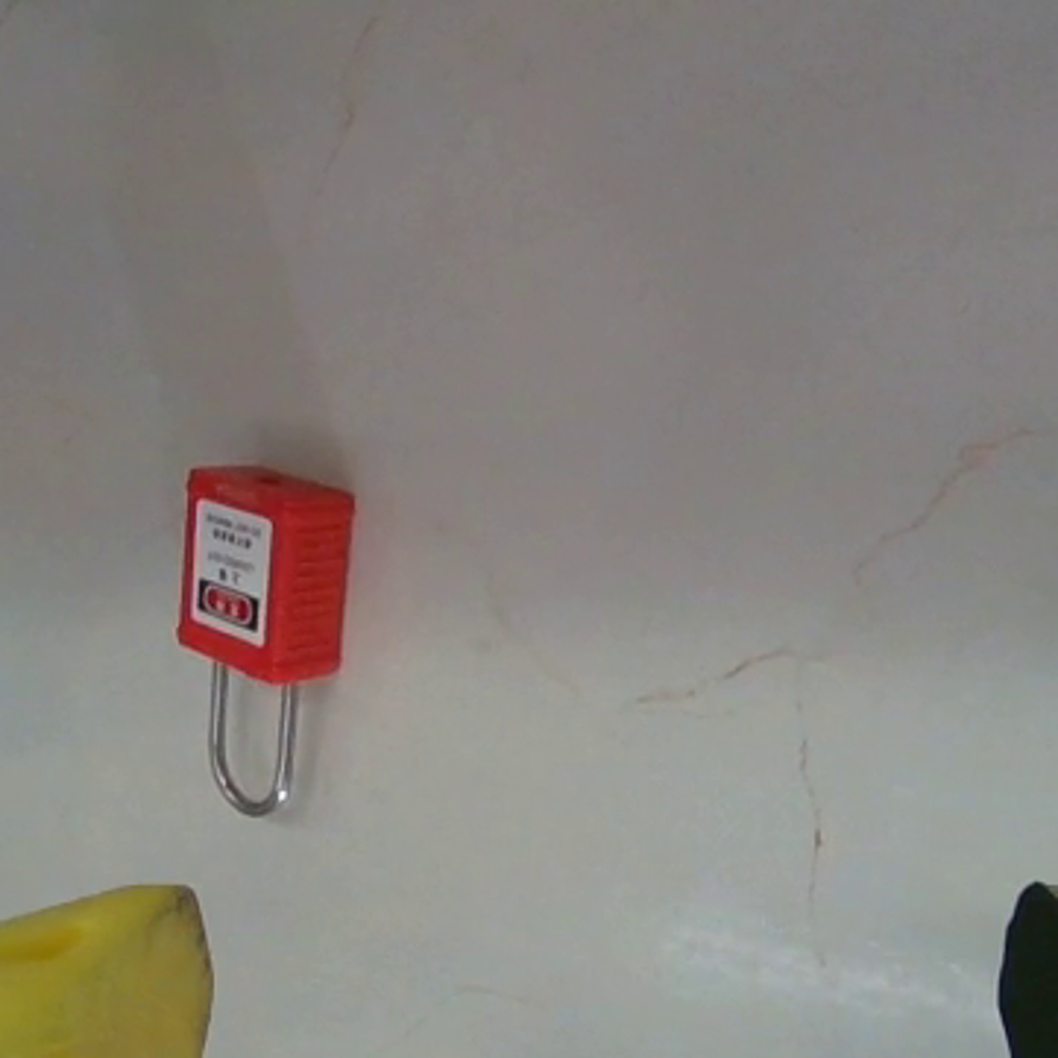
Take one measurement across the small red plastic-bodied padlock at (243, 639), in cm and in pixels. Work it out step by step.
Real size ≈ 4.1 cm
Edges: (181, 635), (342, 646)
Size in the image = sqrt((342 - 181)^2 + (646 - 635)^2) = 161 px
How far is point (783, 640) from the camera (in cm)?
21.3
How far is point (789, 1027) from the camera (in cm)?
21.9
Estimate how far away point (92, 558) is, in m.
0.340
